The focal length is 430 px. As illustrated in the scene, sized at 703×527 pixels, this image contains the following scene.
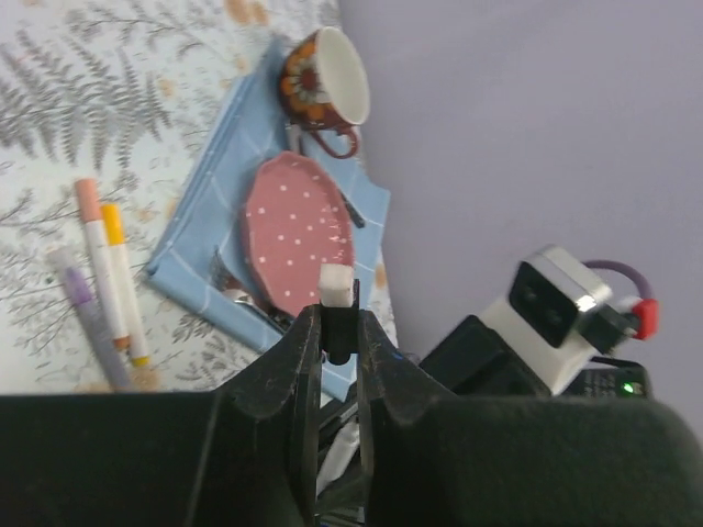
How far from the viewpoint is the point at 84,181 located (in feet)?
0.993

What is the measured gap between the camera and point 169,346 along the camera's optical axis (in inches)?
13.90

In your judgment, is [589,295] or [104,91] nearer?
[589,295]

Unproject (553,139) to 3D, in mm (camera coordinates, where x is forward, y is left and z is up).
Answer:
(599, -294, 179)

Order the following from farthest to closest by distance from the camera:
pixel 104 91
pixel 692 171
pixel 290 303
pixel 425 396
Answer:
pixel 692 171 > pixel 290 303 > pixel 104 91 > pixel 425 396

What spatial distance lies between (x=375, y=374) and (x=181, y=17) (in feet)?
1.440

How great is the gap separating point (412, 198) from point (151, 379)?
0.501 metres

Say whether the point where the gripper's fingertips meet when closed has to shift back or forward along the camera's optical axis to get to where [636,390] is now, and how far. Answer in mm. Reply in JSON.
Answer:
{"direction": "forward", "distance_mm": 110}

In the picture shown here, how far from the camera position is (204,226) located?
0.385m

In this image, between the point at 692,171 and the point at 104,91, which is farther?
the point at 692,171

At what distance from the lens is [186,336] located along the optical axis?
0.368 metres

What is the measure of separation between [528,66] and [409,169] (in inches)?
8.77

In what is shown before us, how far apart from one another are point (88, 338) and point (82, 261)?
0.178 feet

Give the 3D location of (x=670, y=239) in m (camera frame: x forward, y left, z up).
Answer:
(0.547, -0.421, 0.035)

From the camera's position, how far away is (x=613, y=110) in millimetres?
559

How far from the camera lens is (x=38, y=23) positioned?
11.64 inches

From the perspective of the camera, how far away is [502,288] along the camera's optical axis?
66.4 centimetres

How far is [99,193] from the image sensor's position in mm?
318

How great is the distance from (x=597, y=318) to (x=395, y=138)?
1.817 feet

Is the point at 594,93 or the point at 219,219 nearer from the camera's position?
the point at 219,219

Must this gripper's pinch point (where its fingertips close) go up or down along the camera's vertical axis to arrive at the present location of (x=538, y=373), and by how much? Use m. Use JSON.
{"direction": "down", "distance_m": 0.040}

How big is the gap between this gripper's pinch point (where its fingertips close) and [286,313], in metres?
0.313

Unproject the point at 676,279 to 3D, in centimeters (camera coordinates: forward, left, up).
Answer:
(55.1, -43.1, -1.5)

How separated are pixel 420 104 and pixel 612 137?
0.276 metres

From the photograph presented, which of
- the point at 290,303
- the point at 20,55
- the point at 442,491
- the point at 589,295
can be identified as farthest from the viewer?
the point at 290,303

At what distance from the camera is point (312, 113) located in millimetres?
484

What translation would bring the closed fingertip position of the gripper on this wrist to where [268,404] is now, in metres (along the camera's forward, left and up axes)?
(-0.079, 0.011, -0.005)
